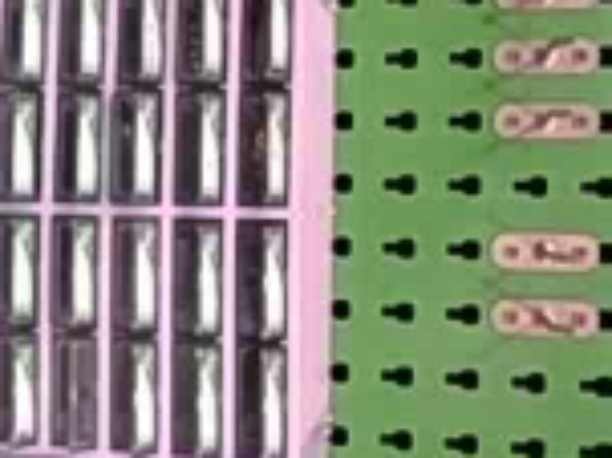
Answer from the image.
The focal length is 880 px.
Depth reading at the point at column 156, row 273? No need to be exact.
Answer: 0.57 m
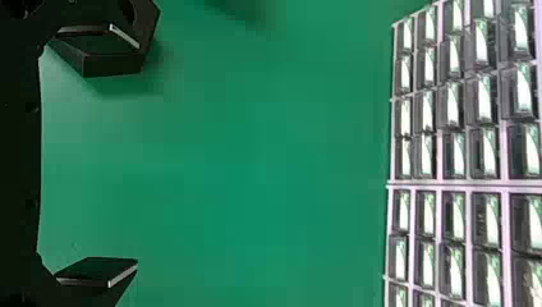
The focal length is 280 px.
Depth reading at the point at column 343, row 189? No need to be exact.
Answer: 0.45 m
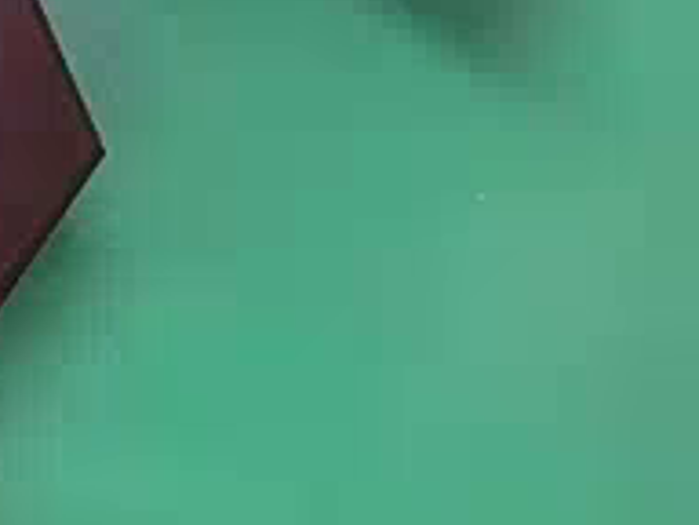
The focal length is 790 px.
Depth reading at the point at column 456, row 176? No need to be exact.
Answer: 0.25 m
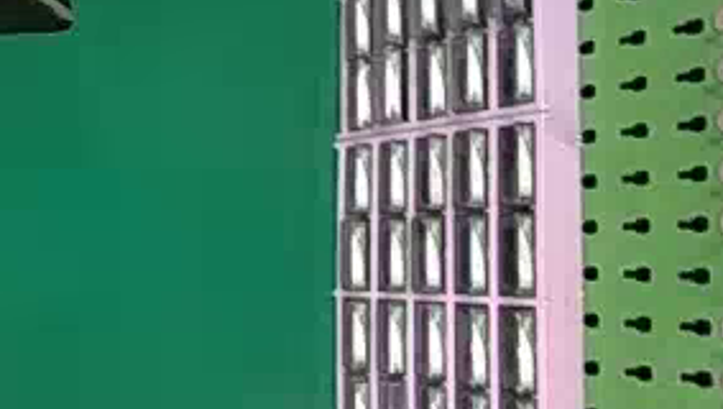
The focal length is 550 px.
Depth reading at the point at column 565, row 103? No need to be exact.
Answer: 0.57 m
